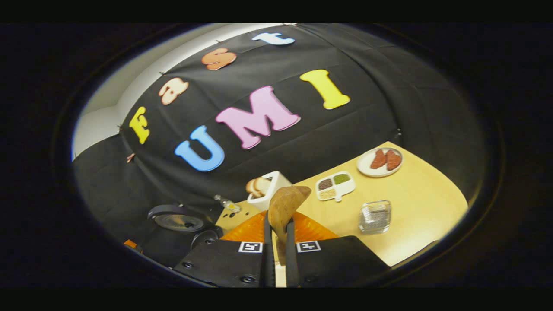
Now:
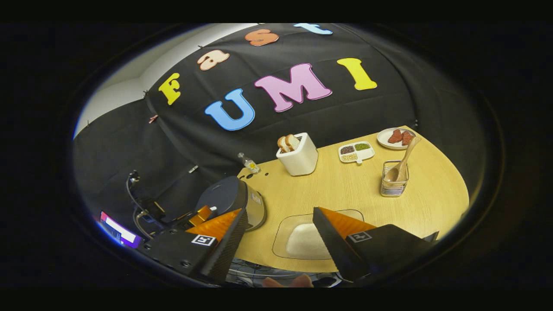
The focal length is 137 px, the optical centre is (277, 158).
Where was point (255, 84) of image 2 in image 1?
[217, 119]
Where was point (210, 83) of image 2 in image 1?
[173, 120]
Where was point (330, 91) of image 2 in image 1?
[297, 117]
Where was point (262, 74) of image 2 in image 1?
[222, 106]
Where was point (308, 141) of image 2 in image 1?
[280, 182]
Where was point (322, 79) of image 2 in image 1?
[287, 103]
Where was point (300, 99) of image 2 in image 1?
[266, 132]
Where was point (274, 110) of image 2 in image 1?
[241, 147]
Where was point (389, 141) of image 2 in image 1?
[371, 166]
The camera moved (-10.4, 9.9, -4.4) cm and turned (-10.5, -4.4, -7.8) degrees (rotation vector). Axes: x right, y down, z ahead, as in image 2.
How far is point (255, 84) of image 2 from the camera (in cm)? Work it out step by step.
Same point in image 1: (217, 119)
Lens distortion: too large to triangulate
Estimated depth ≈ 69.4 cm
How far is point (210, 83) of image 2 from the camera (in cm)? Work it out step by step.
Same point in image 1: (173, 120)
Lens distortion: too large to triangulate
Estimated depth ≈ 70.7 cm
